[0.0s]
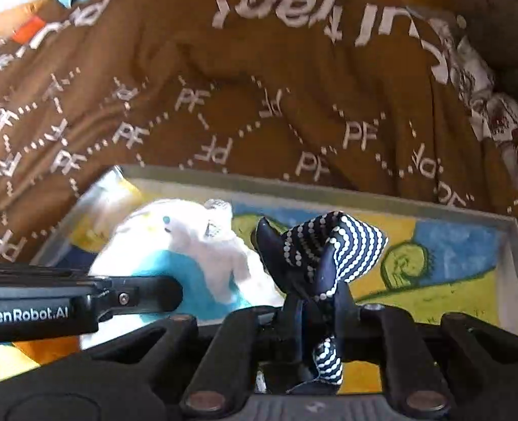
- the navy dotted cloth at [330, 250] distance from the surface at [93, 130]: 12.7 inches
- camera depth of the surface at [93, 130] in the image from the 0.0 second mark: 14.4 inches
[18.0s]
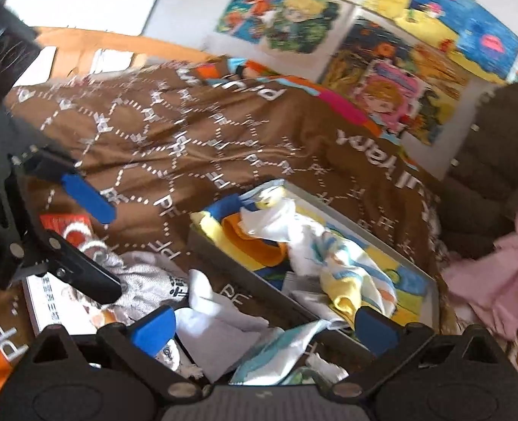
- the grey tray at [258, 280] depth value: 11.9 inches
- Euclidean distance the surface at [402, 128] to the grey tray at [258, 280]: 38.5 inches
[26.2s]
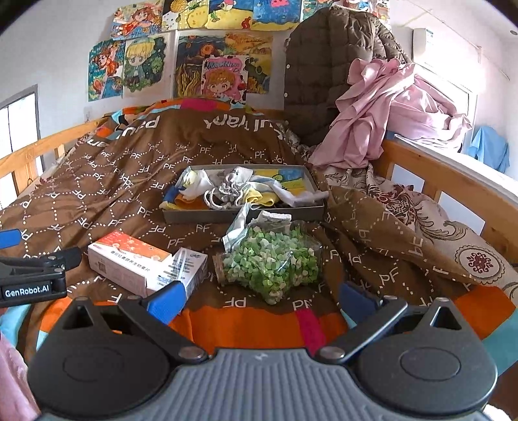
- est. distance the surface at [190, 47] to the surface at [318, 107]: 31.9 inches
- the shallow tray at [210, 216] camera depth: 19.8 inches
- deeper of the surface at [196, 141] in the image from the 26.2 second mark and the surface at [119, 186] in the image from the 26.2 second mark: the surface at [196, 141] in the image from the 26.2 second mark
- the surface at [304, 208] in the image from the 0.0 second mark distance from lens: 11.9 inches
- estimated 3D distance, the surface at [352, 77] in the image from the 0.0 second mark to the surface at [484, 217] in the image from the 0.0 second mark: 7.4 inches
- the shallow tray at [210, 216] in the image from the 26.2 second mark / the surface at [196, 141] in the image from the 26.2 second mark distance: 15.4 inches
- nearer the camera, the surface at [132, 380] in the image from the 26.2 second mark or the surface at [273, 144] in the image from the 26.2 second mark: the surface at [132, 380] in the image from the 26.2 second mark
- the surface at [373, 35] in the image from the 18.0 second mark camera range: 36.0 inches
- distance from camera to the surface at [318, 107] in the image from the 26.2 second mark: 33.1 inches
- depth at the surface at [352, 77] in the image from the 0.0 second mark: 13.7 inches
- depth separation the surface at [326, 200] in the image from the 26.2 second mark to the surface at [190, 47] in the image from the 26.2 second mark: 18.8 inches
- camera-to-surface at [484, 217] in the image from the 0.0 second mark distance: 9.8 inches
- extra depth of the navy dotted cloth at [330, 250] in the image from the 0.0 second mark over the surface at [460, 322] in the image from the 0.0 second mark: 2.2 inches
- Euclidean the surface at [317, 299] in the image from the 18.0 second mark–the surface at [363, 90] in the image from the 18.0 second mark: 38.7 inches
